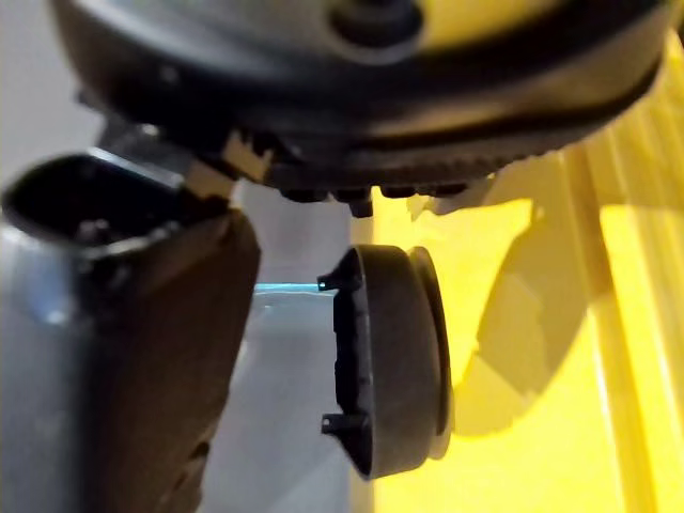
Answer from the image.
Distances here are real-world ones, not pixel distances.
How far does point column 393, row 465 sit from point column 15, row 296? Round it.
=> It comes to 5 inches.
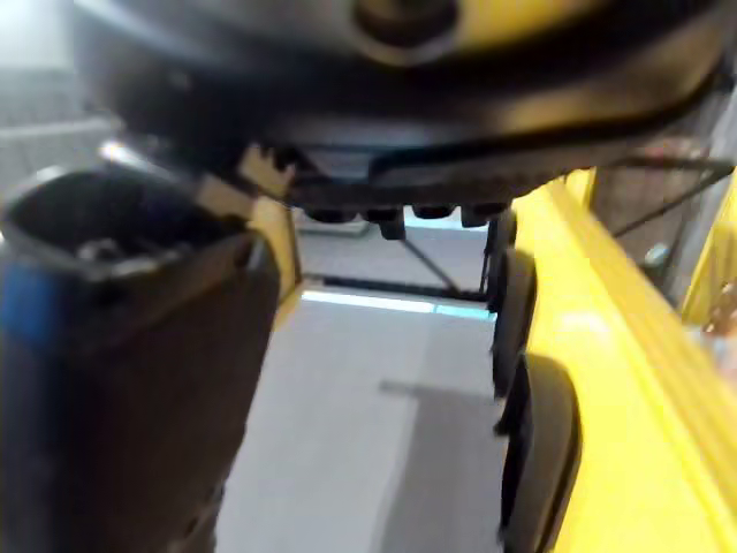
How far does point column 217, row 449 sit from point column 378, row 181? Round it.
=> It comes to 2 inches.
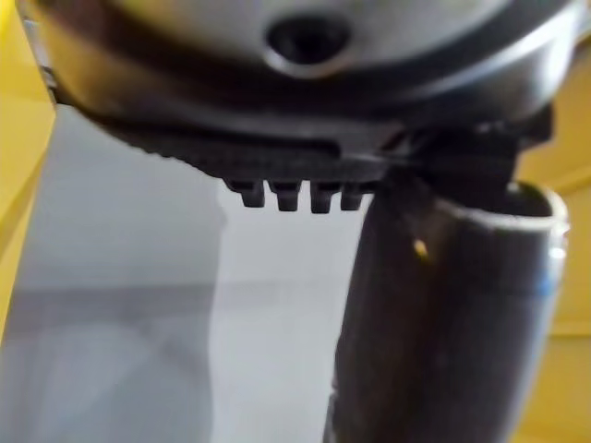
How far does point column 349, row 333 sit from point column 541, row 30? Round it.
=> It comes to 3 inches.
